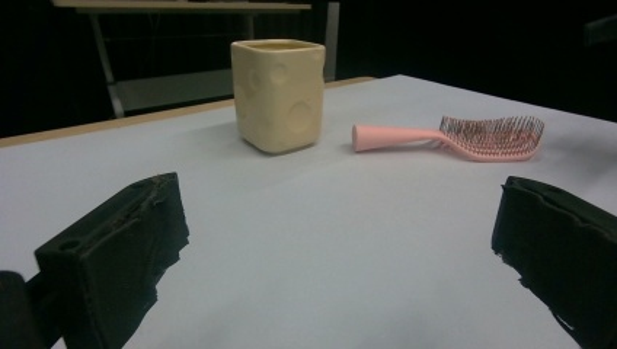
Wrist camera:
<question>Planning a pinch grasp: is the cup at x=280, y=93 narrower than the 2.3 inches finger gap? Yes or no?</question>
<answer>No.</answer>
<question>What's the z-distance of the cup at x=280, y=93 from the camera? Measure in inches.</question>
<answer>Approx. 12.3 inches.</answer>
